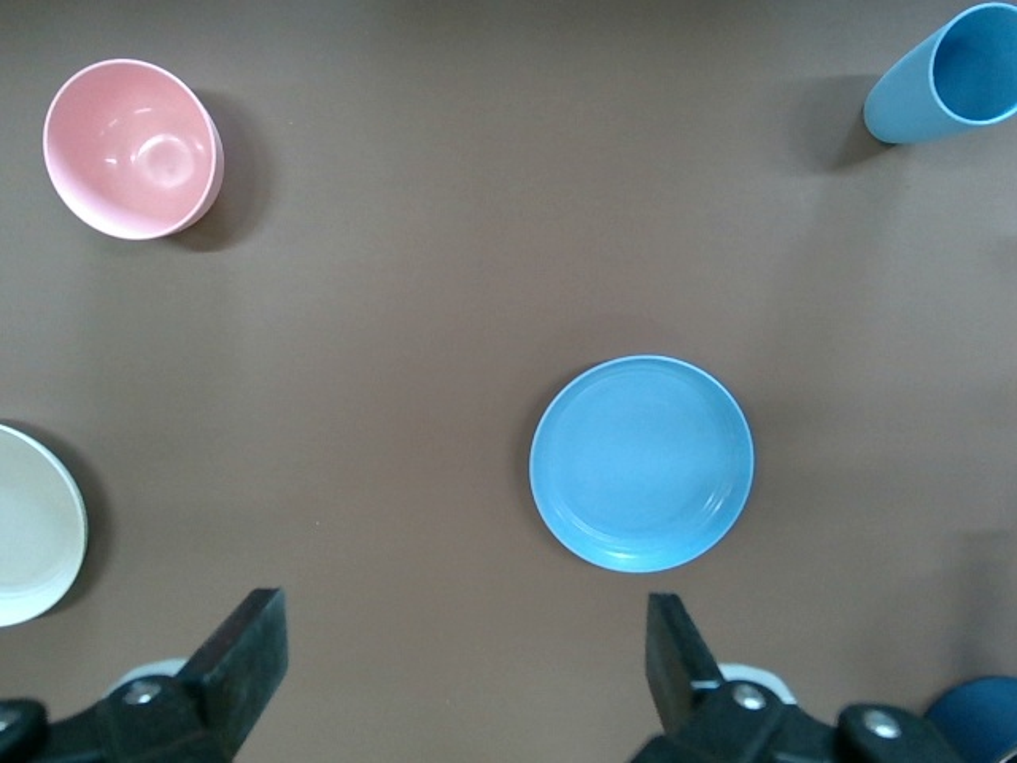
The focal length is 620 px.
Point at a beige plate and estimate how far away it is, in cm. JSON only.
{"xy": [27, 549], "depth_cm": 57.0}
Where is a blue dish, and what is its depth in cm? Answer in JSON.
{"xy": [642, 463], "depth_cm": 56.4}
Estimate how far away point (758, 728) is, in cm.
9.6
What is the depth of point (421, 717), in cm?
60.5
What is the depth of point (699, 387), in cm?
54.6
